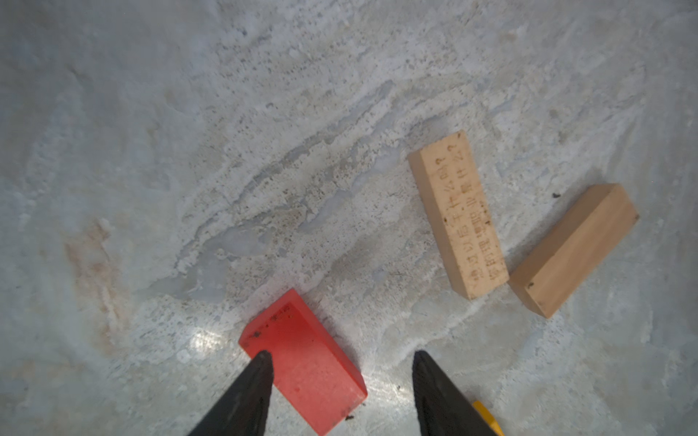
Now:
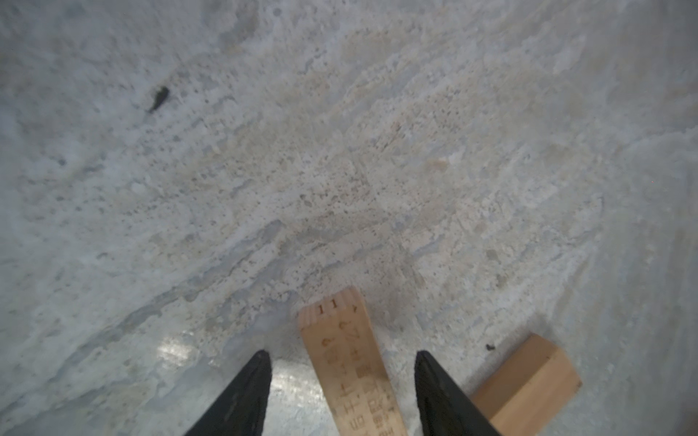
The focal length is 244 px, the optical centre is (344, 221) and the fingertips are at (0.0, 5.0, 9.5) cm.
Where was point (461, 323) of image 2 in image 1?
[531, 173]
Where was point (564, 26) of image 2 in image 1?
out of view
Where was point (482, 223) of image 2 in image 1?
[545, 86]
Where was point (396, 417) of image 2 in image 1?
[491, 229]
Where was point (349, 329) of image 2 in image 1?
[455, 151]
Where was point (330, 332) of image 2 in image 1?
[441, 153]
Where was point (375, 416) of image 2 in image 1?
[476, 227]
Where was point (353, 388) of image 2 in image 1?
[459, 202]
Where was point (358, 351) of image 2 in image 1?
[461, 170]
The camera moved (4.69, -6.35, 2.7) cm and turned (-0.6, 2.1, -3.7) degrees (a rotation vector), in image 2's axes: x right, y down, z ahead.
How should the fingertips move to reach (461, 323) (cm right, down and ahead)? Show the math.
In image 1: (531, 173)
Lens distortion: small
Corrected for the turn = (531, 173) rotated by (0.6, -2.1, 3.7) degrees = (520, 183)
Shift in y = 183 - 323 = -140 px
Pixels from centre = 183 - 221 = -38 px
Depth = (focal length * move down - pixels from centre * move ahead) / shift = (244 * (-6.35) - (-38) * 2.7) / (-140) = (-1549.4 - (-102.6)) / (-140) = -1446.8 / (-140) = 10.3 cm
Right of the camera ≈ 5.0 cm
Down from the camera ≈ 4.1 cm
Offset = (right, down, depth) - fingertips = (5.0, 4.1, 10.3) - (0.0, 5.0, 9.5) = (5.0, -0.9, 0.8) cm
Between the fingers? maybe
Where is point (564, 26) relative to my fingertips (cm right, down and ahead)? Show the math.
In image 1: out of view, so can't triangulate
Depth ≈ 10.4 cm
Right of the camera ≈ 9.4 cm
Down from the camera ≈ -7.8 cm
Offset = (right, down, depth) - fingertips = (9.4, -7.8, 10.4) - (0.0, 5.0, 9.5) = (9.4, -12.8, 0.9) cm
Between the fingers? no
